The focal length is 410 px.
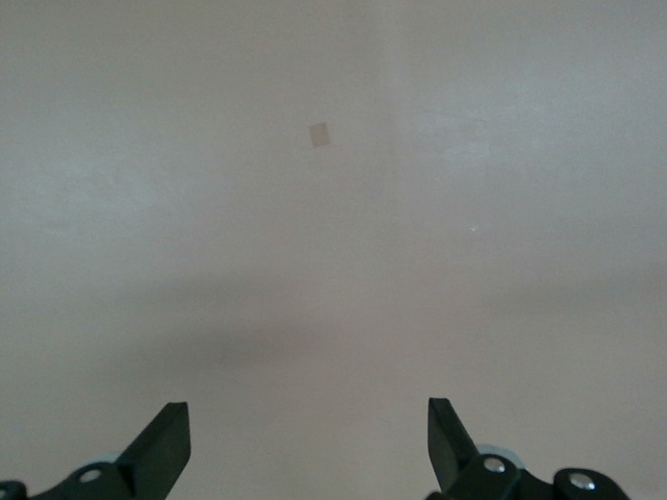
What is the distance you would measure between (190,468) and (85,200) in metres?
0.42

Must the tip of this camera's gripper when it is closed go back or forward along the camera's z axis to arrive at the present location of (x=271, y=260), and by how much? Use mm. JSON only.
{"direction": "forward", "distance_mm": 395}

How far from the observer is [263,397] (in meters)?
0.59

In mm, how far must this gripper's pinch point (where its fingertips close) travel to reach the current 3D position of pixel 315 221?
400

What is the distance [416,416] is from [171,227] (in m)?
0.44

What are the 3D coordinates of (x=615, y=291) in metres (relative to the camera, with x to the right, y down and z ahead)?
(0.390, 0.051, 0.560)

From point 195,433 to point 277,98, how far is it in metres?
0.50

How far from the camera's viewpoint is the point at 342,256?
55.7 cm

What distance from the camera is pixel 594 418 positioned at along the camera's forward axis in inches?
23.34

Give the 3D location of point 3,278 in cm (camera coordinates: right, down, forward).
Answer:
(-47.2, 3.4, 56.8)

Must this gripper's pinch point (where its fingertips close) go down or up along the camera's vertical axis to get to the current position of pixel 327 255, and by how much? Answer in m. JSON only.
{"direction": "up", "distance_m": 0.061}

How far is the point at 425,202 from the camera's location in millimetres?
543

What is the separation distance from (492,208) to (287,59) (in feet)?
1.09

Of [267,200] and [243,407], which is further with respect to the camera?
[243,407]

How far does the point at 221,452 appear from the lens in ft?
2.00

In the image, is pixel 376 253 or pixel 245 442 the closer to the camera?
pixel 376 253

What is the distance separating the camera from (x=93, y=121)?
0.53 metres

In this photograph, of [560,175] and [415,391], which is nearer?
[560,175]

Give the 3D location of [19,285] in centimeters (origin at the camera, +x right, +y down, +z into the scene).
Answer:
(-45.2, 4.5, 57.0)

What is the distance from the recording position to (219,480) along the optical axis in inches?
24.36

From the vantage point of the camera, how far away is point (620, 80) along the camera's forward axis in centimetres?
51.4

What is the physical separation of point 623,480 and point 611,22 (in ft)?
2.13

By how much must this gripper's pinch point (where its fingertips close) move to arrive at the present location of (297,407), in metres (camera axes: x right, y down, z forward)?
(-0.048, 0.165, 0.432)

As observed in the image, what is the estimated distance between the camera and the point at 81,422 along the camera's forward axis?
60.4 cm

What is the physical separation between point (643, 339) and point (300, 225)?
513 millimetres
